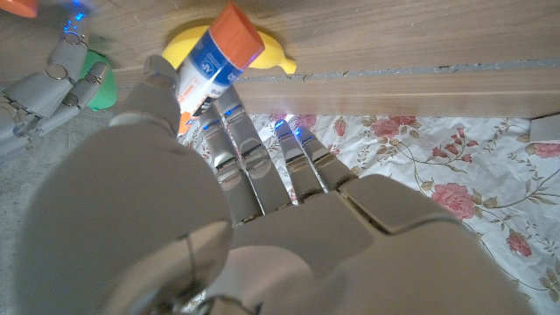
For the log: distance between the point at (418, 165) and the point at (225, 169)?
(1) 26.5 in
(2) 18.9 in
(2)
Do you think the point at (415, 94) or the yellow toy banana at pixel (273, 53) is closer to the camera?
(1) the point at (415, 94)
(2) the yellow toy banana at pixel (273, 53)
(2)
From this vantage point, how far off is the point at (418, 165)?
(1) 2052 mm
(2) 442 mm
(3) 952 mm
(2)
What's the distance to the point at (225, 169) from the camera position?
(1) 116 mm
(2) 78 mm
(1)
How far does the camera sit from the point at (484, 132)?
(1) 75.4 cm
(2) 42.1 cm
(2)
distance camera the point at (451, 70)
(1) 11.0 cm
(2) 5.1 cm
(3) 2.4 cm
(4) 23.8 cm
(4)
